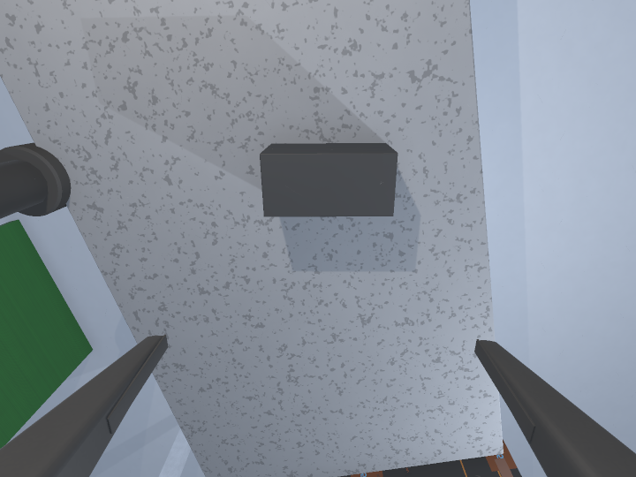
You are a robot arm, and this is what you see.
the box at pixel (x=329, y=179) camera depth ... 14.9 inches
pixel (x=19, y=401) depth (from camera) ... 49.5 inches
distance the box at pixel (x=329, y=179) to pixel (x=19, y=401) ... 59.3 inches
pixel (x=441, y=299) depth (from camera) ... 20.6 inches
